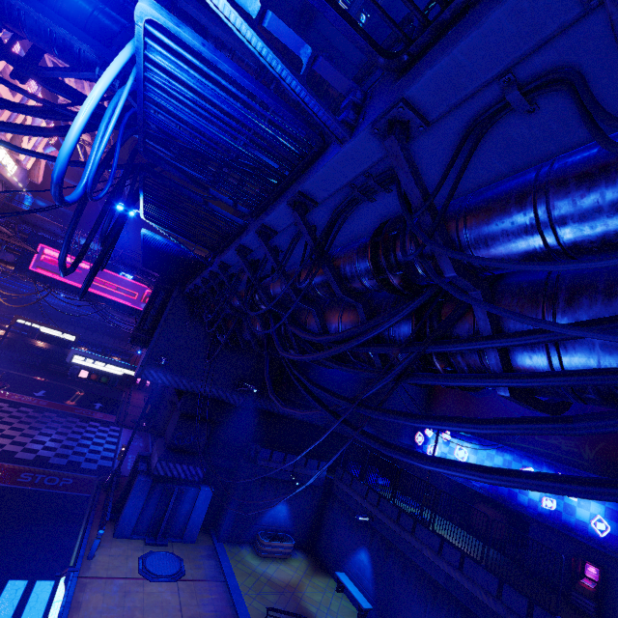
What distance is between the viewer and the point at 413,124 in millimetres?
2729

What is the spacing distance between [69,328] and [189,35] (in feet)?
194

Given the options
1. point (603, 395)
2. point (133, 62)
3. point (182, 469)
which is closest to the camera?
point (603, 395)

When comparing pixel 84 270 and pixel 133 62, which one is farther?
pixel 84 270

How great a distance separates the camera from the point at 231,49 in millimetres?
7707

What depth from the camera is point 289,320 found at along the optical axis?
7594 mm

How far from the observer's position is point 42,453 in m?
20.9

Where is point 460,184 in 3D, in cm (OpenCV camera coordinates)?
(166, -136, 339)

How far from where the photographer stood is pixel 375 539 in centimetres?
1611

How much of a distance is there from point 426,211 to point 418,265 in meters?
0.77

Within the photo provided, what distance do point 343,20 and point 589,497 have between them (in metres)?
4.00

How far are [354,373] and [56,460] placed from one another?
82.2 feet

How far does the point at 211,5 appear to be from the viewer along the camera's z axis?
2750 mm

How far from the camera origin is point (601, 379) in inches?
98.0

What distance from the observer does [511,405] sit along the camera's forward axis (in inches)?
781

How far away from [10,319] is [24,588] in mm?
50063

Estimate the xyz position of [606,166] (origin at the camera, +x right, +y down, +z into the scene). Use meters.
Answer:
(1.95, -0.93, 2.02)

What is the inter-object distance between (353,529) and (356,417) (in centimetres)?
654

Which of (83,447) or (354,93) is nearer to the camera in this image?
(354,93)

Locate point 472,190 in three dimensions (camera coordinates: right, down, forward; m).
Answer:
(1.81, -1.31, 3.41)

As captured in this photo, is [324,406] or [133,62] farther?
[133,62]

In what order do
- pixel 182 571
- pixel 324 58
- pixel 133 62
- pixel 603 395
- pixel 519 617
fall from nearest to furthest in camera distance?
pixel 603 395 < pixel 324 58 < pixel 133 62 < pixel 519 617 < pixel 182 571

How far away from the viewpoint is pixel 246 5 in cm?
287
